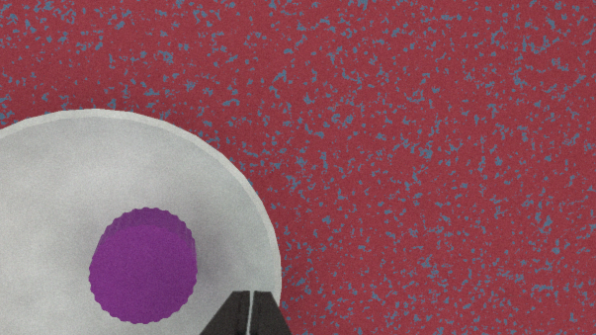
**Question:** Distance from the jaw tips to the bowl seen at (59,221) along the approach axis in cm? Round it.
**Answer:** roughly 8 centimetres

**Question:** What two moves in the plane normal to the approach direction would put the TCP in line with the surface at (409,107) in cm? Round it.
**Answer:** right by 7 centimetres and up by 2 centimetres

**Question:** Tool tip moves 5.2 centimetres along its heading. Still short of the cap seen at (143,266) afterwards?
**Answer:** yes

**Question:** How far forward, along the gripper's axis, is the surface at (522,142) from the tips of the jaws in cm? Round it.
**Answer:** roughly 14 centimetres

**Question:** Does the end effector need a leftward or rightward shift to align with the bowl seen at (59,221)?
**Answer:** left

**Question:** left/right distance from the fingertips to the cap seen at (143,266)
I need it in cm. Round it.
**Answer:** left by 5 centimetres

